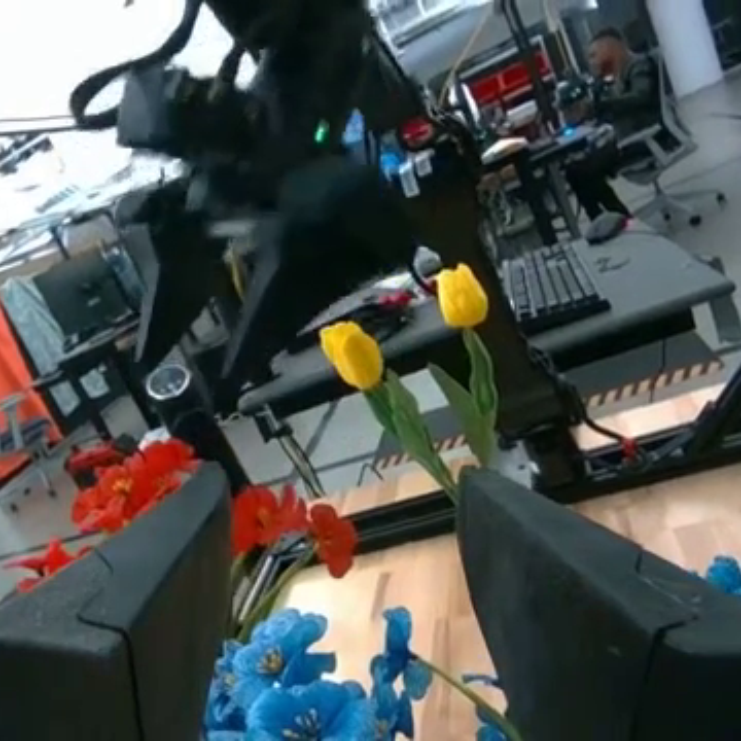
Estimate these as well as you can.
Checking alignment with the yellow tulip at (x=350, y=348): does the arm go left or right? Looks like right.
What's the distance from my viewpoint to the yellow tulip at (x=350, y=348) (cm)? That's 53.3 cm.
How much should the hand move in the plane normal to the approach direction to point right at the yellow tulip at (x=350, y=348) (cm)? Move the gripper 4.0 cm right and 10.6 cm down.
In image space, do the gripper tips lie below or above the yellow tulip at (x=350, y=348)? In the image, the gripper tips are below the yellow tulip at (x=350, y=348).
